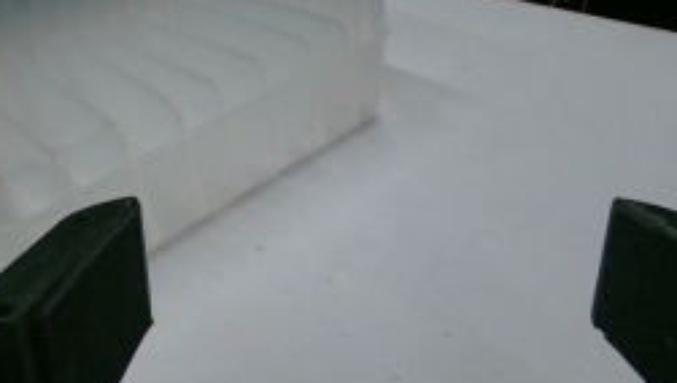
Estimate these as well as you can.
What's the difference between how far the spot at pixel 33,20 is and how far the spot at pixel 187,306 is from the camera?
1: 7 cm
2: 14 cm
1

Looking at this photo, what's the depth of the spot at pixel 675,82?
1: 74 cm
2: 157 cm
3: 35 cm
4: 17 cm
3

Q: distance between the spot at pixel 144,211 and the spot at pixel 33,20?
1: 14 cm
2: 23 cm
1

What's the depth to the spot at pixel 144,211?
1: 53 cm
2: 36 cm
3: 24 cm
3

Depth-wise, the spot at pixel 422,314 or the spot at pixel 392,233: which comes first?
1: the spot at pixel 422,314
2: the spot at pixel 392,233
1

Depth reading at the spot at pixel 494,60?
1: 14 cm
2: 23 cm
3: 39 cm
3

